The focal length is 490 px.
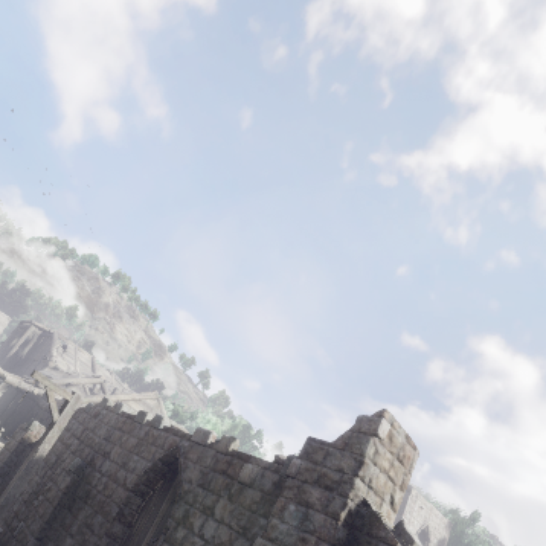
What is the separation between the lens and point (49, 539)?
40.4ft

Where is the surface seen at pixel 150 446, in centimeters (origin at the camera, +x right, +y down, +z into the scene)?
(-327, 457, 1230)

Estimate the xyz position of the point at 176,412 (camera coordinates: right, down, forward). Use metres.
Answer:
(-8.22, 11.68, 39.27)

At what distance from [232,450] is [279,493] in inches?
68.7

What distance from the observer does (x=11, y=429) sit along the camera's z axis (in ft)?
82.5

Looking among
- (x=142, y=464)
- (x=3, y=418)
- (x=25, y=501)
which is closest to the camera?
(x=142, y=464)

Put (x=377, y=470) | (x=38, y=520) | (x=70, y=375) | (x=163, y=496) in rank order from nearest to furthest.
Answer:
1. (x=377, y=470)
2. (x=163, y=496)
3. (x=38, y=520)
4. (x=70, y=375)

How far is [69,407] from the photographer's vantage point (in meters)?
12.1

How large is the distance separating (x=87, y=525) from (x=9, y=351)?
1379 inches

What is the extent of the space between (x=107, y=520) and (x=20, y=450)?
25.2ft

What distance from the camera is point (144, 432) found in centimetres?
1286

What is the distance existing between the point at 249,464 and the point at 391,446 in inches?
113

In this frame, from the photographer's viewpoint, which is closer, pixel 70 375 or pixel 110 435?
pixel 110 435

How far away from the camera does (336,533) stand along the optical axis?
760 cm

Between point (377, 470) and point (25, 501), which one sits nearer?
point (377, 470)

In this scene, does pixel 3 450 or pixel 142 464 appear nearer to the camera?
pixel 142 464

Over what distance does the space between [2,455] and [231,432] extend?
78.4 ft

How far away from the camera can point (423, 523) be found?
3589cm

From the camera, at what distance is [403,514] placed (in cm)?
3452

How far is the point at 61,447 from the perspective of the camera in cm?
1534

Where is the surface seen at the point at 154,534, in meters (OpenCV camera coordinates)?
(-2.73, 5.98, 10.66)

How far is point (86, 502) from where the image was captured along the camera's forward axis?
12.5 m

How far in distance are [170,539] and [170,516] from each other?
53cm
